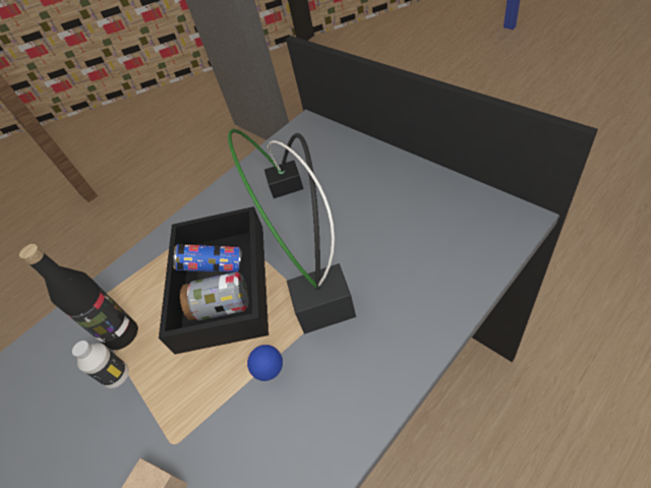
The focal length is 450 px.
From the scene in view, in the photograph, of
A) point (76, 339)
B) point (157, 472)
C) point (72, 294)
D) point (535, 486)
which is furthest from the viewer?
point (535, 486)

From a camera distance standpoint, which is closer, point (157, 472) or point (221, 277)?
point (157, 472)

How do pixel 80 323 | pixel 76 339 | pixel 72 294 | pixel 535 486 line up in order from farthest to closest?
1. pixel 535 486
2. pixel 76 339
3. pixel 80 323
4. pixel 72 294

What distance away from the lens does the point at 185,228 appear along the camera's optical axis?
1066 millimetres

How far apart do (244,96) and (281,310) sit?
5.746ft

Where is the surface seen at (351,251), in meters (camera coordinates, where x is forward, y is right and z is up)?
(1.021, 0.058, -0.017)

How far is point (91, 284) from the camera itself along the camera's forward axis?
0.849 m

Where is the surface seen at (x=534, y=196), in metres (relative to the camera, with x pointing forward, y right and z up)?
(0.999, 0.461, 0.104)

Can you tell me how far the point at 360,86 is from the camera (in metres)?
1.148

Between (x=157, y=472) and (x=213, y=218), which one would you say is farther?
(x=213, y=218)

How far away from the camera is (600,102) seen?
2307mm

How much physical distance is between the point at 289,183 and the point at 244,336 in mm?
414

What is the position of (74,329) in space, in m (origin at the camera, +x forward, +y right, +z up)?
(1.018, -0.563, -0.193)

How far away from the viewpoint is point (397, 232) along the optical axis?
103.3cm

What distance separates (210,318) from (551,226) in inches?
29.98

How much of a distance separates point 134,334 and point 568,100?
2367mm

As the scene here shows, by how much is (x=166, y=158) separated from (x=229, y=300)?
6.501 feet

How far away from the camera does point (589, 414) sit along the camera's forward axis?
1429 millimetres

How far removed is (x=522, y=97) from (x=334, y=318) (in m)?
2.082

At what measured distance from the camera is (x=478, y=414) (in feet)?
4.874

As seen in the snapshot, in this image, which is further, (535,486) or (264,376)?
(535,486)

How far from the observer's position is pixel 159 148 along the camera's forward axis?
8.897 feet

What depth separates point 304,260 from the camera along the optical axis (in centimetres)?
102.8
